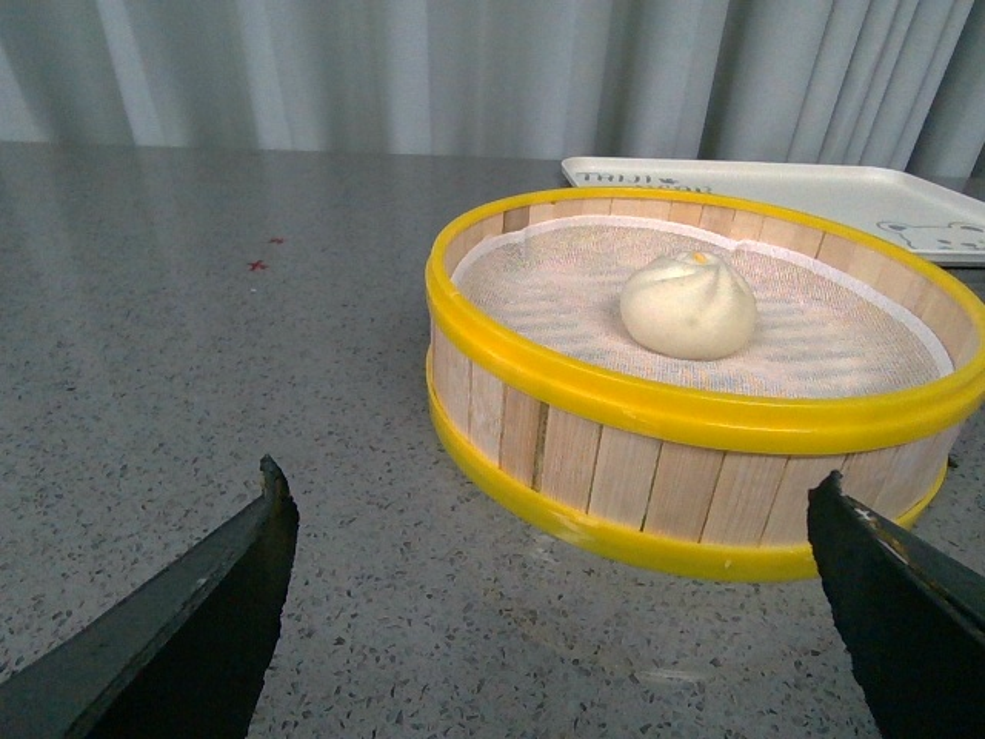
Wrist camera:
Between the cream-white bun and the cream tray, the greater distance from the camera belongs to the cream tray.
Side to side, the width of the cream-white bun is about 57 mm.
Looking through the camera, the yellow-rimmed wooden steamer basket is about 178 mm away.
